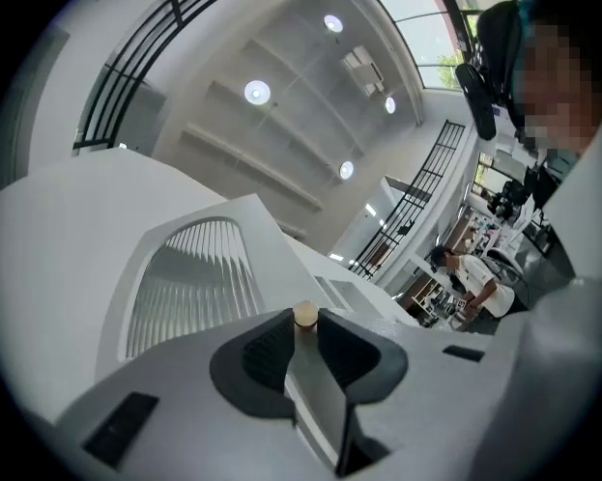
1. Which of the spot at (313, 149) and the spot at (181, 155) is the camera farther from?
My answer is the spot at (313, 149).
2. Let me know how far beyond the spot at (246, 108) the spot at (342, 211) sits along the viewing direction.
Approximately 2.59 m.
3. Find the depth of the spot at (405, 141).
Roughly 4.19 m.
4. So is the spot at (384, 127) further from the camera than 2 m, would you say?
Yes
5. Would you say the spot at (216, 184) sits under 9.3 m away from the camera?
Yes
